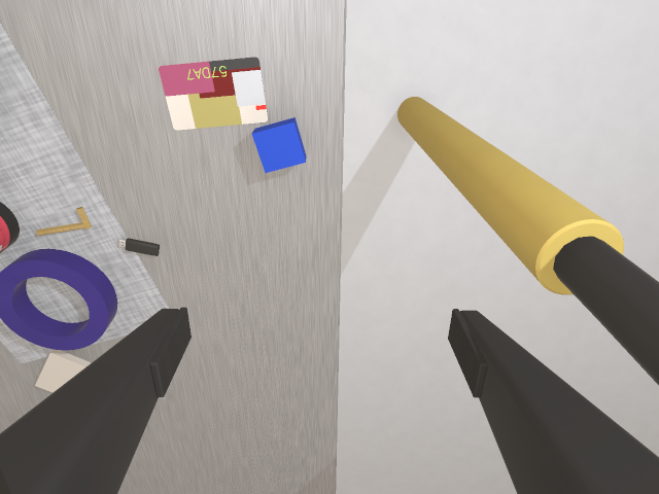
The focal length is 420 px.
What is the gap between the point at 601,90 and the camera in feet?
3.810

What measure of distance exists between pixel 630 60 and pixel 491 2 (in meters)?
0.423

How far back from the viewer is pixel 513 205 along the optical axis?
0.501 metres

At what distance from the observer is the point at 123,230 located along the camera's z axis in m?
0.424

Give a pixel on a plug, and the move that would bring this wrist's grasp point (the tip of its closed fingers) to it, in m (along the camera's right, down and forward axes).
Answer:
[140,246], offset (-0.189, -0.026, 0.285)

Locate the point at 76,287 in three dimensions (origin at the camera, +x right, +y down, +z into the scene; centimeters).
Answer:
(-25.7, 4.1, 42.6)

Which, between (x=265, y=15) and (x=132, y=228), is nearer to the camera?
(x=265, y=15)

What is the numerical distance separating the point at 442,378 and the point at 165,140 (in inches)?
60.02

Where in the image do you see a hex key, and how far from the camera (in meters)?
[68,226], 0.415 meters

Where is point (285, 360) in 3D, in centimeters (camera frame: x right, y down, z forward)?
(-5.3, 13.9, 51.2)

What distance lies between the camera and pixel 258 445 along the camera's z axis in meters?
0.581

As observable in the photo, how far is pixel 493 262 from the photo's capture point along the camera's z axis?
1410 mm

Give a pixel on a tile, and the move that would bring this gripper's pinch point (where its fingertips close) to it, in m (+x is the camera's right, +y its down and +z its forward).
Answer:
[60, 369], offset (-0.315, 0.120, 0.355)

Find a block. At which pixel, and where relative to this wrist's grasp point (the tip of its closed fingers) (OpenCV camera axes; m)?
(279,145), offset (-0.041, -0.114, 0.227)

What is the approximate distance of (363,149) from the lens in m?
1.219

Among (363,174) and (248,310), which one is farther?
(363,174)

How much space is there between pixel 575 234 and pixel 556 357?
1.421 metres

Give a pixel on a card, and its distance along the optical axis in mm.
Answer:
(214, 93), 366 mm

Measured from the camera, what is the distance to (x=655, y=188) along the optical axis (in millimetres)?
1303

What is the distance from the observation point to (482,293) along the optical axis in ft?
4.813

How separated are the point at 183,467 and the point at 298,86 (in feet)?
1.778

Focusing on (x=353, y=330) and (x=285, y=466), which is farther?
(x=353, y=330)
